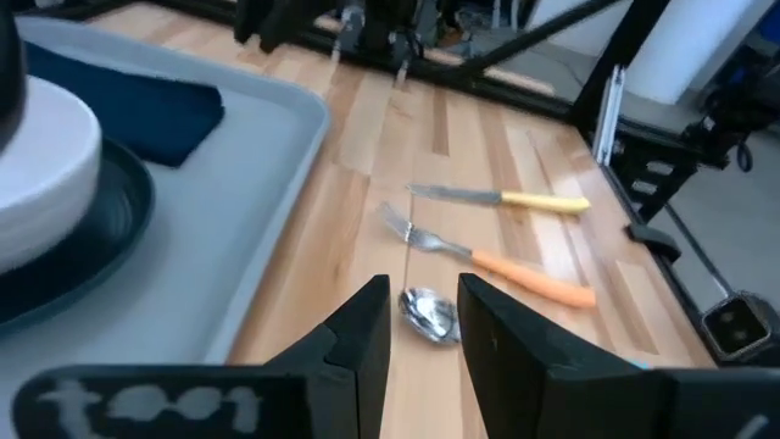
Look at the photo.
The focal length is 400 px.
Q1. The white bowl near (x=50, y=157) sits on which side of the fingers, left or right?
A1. Left, as far as I can tell.

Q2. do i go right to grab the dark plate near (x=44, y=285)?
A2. No.

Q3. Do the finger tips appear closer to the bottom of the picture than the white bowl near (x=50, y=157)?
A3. Yes.

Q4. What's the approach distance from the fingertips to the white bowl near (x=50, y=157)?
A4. Something like 4.9 in.

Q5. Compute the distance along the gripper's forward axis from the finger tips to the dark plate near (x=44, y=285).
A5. Estimated 3.7 in.

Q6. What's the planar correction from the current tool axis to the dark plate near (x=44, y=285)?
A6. Go 8.0 in to the left and 2.0 in down.

